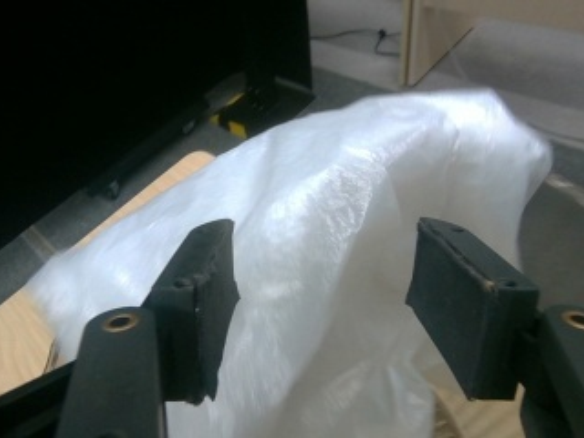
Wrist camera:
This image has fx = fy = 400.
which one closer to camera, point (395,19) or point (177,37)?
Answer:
Point (177,37).
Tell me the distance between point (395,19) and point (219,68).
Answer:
0.99 m.
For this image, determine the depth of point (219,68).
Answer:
1.56 m.
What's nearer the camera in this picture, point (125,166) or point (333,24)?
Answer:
Point (125,166).
